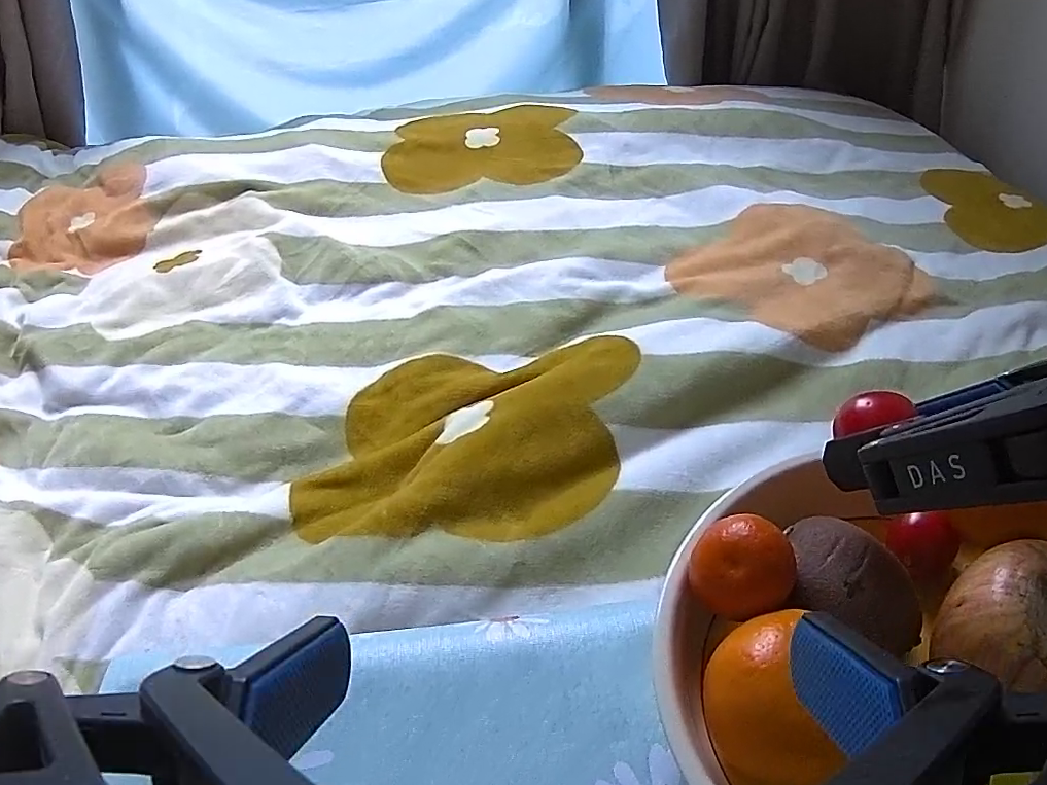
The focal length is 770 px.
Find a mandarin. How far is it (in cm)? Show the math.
Location: (740, 565)
Endpoints: (688, 583), (792, 550)
Apparent size = sqrt((792 - 688)^2 + (583 - 550)^2) = 109 px
Physical size: about 3.8 cm
Depth = focal length * physical size / apparent size = 770 * 3.8 / 109 = 26.8 cm
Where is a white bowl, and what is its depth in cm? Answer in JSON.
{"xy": [689, 562], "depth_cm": 26.3}
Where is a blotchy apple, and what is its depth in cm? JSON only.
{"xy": [1028, 613], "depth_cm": 21.0}
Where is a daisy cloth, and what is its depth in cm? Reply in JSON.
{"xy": [479, 694], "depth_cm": 27.1}
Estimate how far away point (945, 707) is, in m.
0.087
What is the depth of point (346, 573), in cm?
50.8
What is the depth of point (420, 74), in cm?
130.9
